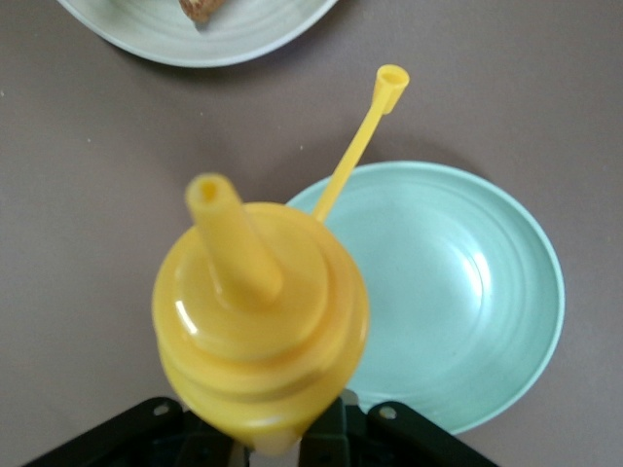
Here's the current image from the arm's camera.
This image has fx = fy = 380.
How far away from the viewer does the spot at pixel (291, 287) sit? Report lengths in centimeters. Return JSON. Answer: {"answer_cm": 8.1}
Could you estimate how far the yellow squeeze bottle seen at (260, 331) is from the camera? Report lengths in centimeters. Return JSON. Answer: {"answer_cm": 7.7}
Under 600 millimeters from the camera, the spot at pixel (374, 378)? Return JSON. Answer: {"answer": true}
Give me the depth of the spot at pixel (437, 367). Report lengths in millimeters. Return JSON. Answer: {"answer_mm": 270}
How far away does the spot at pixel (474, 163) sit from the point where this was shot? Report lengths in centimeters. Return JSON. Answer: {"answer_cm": 22.6}
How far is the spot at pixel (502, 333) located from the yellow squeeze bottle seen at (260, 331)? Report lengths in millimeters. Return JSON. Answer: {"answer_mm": 226}
